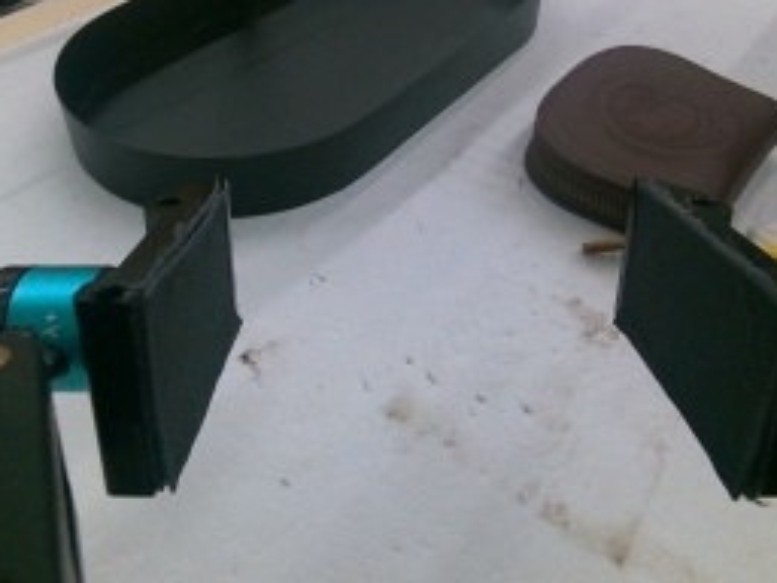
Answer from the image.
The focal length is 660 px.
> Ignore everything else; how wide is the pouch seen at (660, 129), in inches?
3.3 inches
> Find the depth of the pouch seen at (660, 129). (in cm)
26.5 centimetres
